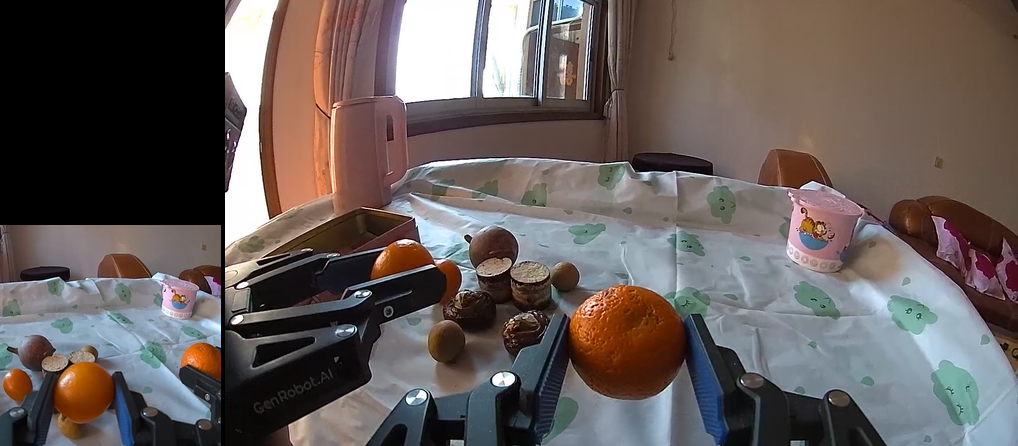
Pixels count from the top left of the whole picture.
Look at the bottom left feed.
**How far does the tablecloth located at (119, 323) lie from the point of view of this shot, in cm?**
38.2

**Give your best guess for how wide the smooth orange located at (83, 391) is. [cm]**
3.3

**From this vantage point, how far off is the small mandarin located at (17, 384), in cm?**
18.3

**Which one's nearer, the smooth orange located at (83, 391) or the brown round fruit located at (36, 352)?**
smooth orange

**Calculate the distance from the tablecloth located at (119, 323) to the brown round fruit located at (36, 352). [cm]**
21.3

